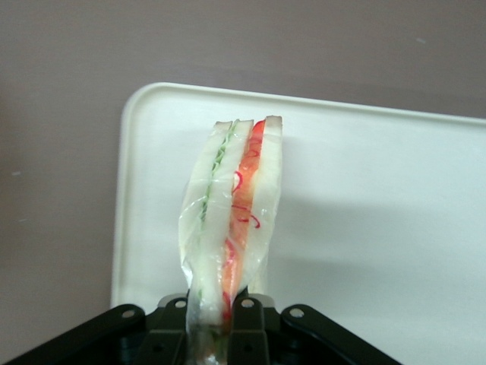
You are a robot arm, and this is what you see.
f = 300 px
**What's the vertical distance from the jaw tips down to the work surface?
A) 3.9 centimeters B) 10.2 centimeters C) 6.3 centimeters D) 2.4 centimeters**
B

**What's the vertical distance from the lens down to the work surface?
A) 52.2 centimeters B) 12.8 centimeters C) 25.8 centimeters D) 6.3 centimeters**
C

